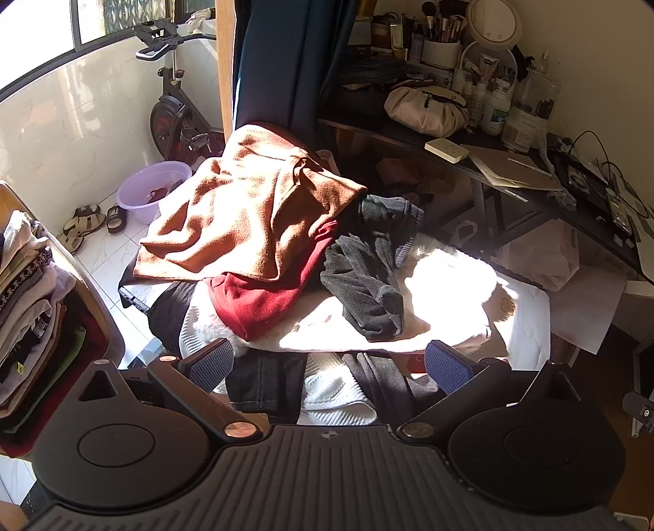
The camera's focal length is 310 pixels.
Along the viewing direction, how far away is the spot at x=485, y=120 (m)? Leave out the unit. 0.775
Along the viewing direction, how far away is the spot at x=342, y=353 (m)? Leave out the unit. 0.502
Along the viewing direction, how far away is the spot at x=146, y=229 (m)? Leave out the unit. 1.396
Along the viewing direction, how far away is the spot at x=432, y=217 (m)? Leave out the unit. 1.149
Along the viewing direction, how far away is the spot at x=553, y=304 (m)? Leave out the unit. 0.885
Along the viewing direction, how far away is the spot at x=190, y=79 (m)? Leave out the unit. 1.380
